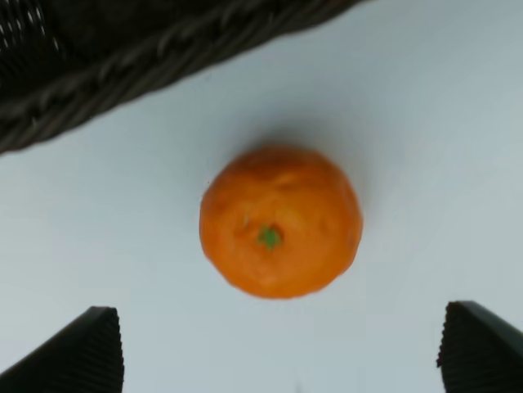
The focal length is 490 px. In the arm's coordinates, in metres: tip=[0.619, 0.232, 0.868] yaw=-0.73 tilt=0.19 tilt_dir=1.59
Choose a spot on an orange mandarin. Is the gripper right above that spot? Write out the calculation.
Orange mandarin: at (279, 221)
Where the gripper would land: (298, 222)
Error right in the picture ≈ -0.008 m
Error up in the picture ≈ 0.000 m
Picture right, in the arm's axes = (cos(yaw), sin(yaw)) = (cos(-0.73), sin(-0.73)) = (0.745, -0.667)
Picture up, in the arm's axes = (-sin(yaw), cos(yaw)) = (0.667, 0.745)
Move = error right × picture right + error up × picture up = -0.008 × (0.745, -0.667) + 0.000 × (0.667, 0.745) = (-0.006, 0.005) m
Goal = tip + move = (0.619, 0.232) + (-0.006, 0.005) = (0.613, 0.237) m
Distance to move = √((-0.006)² + 0.005²) = 0.008 m
Lined up (within 0.02 m)? 0.008 < 0.02, so yes
